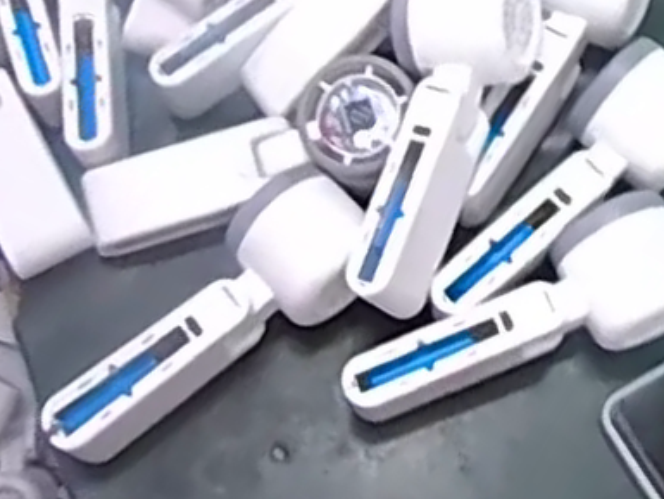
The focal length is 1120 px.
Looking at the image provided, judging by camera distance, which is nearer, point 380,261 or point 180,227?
point 380,261

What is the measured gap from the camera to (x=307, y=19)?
55.2cm

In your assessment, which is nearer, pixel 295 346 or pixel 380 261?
pixel 380 261

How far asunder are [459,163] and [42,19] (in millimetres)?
219

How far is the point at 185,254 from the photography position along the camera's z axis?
550 millimetres

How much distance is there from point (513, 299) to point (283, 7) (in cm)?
18.7

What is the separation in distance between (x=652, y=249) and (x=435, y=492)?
0.14 m

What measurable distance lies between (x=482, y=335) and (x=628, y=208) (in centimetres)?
8.6

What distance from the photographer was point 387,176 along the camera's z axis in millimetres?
485

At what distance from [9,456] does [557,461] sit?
0.50 metres

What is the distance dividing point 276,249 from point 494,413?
4.90 inches

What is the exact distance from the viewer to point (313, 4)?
1.811ft

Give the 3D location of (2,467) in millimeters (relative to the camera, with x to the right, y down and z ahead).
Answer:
(-244, 161, 847)

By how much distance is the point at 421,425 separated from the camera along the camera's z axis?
0.51 m

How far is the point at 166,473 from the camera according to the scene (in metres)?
0.51

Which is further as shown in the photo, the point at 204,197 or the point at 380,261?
the point at 204,197

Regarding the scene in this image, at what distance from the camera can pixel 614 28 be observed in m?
0.54

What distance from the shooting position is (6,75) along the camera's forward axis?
0.54m

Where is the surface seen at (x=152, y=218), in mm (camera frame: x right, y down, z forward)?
(-84, -15, 532)

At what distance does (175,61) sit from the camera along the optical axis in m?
0.54

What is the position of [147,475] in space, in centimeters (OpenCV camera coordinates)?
(-8.2, 10.1, 50.7)
